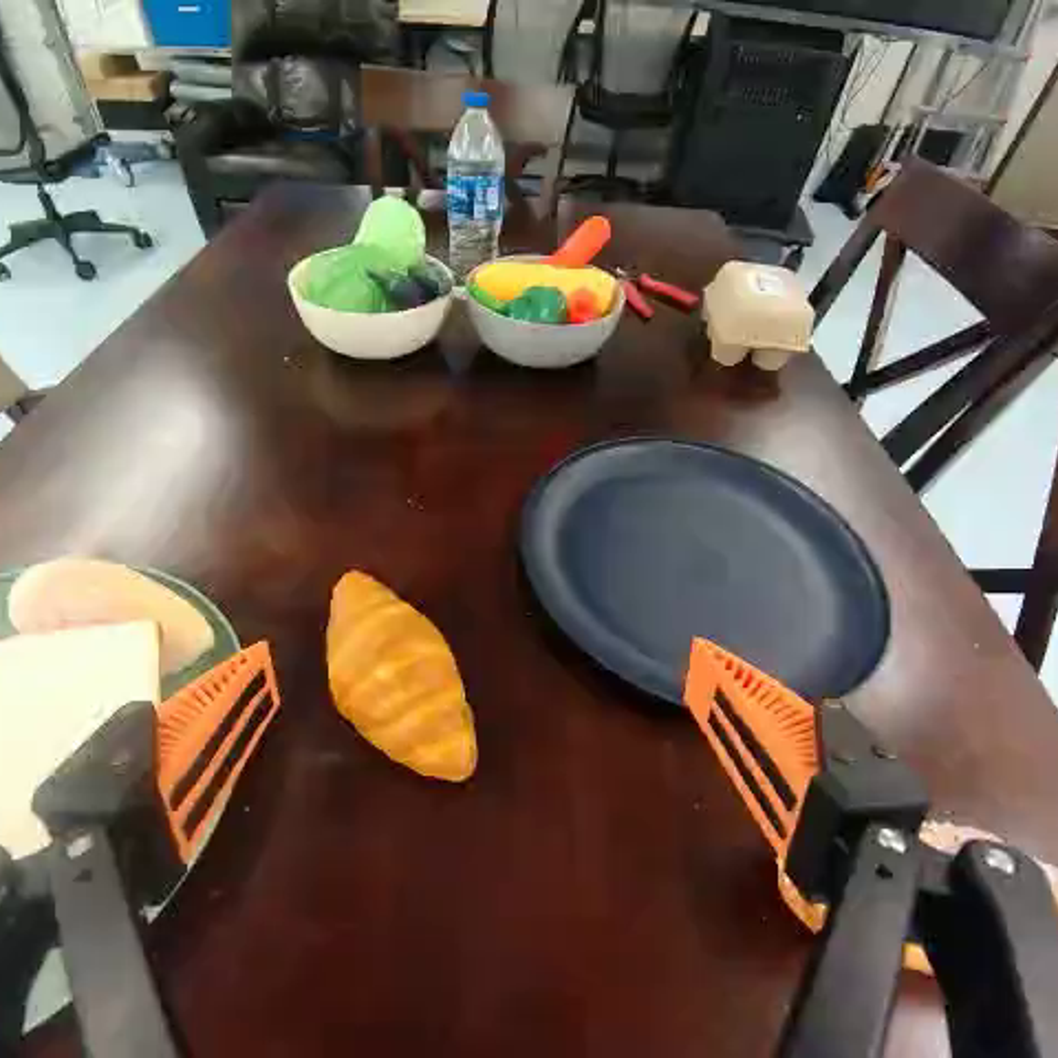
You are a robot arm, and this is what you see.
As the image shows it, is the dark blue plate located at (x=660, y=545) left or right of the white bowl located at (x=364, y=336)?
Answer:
Right.
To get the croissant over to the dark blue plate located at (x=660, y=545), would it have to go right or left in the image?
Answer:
Right.
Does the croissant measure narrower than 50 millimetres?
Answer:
No.
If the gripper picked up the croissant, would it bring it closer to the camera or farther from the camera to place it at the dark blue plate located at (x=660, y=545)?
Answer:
Farther.
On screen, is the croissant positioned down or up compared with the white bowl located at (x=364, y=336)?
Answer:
Down.
